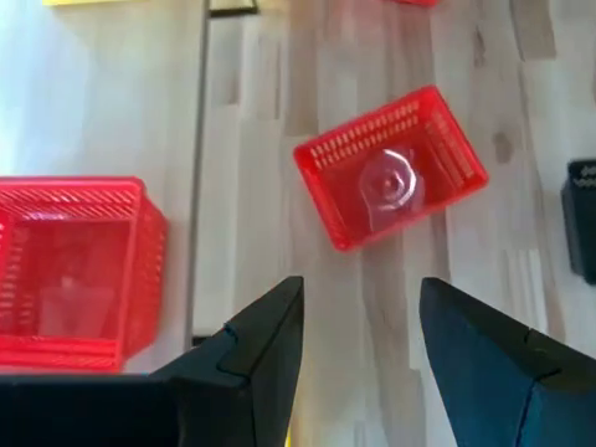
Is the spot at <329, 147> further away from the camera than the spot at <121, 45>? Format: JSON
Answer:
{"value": true}
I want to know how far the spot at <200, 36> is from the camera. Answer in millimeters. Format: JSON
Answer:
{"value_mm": 322}
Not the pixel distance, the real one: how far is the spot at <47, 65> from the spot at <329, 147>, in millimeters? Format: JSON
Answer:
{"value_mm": 247}
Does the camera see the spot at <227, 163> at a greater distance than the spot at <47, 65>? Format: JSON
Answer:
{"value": true}
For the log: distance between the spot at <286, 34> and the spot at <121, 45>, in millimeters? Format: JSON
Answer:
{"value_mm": 215}
